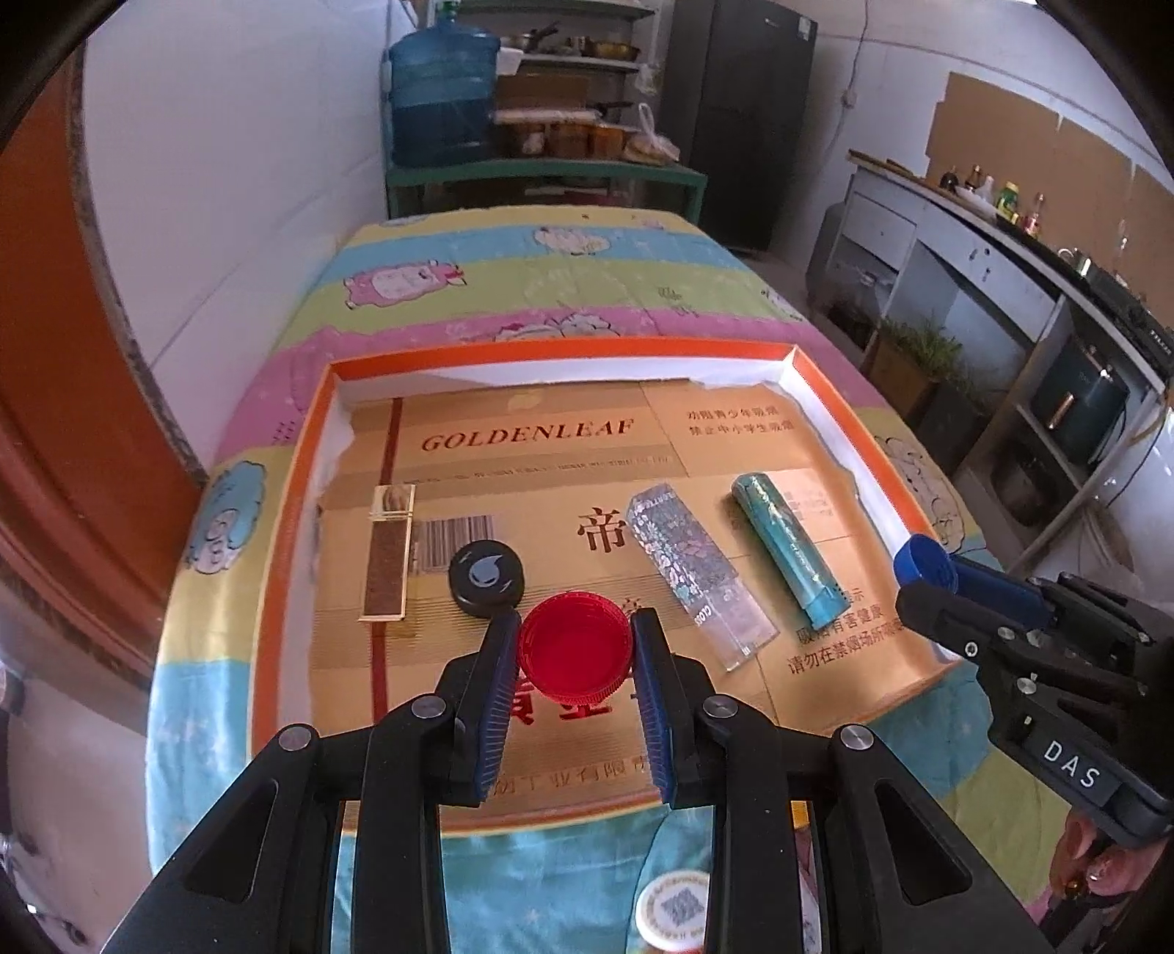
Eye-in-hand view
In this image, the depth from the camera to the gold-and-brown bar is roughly 16.3 cm.
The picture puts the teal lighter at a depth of 19.0 cm.
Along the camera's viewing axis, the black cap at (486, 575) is 16.9 cm out.
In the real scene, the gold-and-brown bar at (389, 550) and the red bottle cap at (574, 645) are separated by 8.6 cm, point to point.
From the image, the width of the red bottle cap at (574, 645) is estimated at 3.2 cm.
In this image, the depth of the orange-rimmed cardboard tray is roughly 16.7 cm.
